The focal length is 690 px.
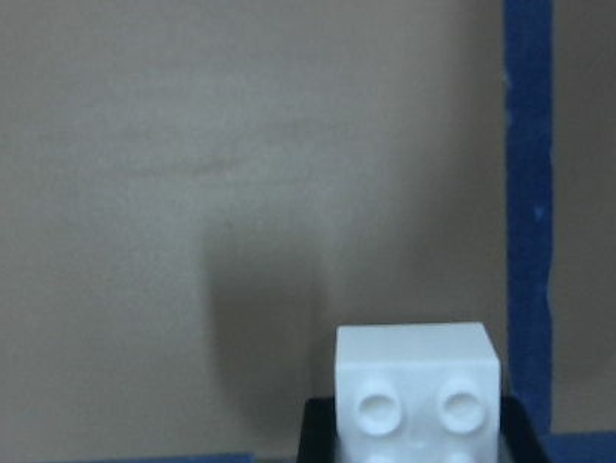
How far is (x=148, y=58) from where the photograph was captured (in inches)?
5.59

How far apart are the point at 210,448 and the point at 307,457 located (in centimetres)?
3.9

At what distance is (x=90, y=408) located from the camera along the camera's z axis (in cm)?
16.4

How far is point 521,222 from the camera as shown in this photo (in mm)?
146

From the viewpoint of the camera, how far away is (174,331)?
0.517 feet

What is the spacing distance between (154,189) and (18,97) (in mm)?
33

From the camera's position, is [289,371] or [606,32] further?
[289,371]

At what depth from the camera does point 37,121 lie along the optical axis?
0.482 feet

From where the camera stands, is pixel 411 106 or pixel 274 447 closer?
pixel 411 106

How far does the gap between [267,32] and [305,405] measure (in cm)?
8.2

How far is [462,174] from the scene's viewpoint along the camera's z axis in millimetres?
144

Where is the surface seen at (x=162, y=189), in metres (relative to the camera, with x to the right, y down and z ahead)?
(-0.031, -0.009, 0.149)

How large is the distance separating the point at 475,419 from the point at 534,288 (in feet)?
0.104

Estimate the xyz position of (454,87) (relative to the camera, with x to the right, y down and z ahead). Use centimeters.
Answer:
(3.0, -3.0, 13.9)

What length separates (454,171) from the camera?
144 mm

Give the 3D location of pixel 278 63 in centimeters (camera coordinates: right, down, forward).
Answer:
(-0.6, -3.4, 14.0)

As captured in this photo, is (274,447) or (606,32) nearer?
(606,32)

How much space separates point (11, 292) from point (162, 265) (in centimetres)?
3.4

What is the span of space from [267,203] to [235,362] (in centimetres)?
3.8

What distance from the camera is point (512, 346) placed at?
0.503 feet

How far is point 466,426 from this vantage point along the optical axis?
138 mm
